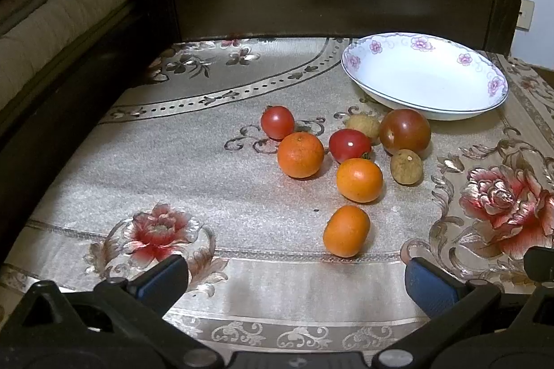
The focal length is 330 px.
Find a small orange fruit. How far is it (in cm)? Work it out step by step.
Location: (347, 227)
Edge pixels: (335, 255), (357, 207)
Apparent size = sqrt((357 - 335)^2 + (255 - 207)^2) = 53 px
Physical size: about 3.1 cm
Depth = focal length * physical size / apparent size = 330 * 3.1 / 53 = 19.3 cm
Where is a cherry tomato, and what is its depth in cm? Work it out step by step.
Location: (277, 120)
Edge pixels: (263, 130), (291, 113)
Apparent size = sqrt((291 - 263)^2 + (130 - 113)^2) = 33 px
Physical size: about 2.7 cm
Depth = focal length * physical size / apparent size = 330 * 2.7 / 33 = 27.0 cm
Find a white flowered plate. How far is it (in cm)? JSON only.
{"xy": [434, 76], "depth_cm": 34.6}
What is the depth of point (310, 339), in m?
0.16
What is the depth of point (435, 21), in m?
0.39
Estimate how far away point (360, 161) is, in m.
0.23
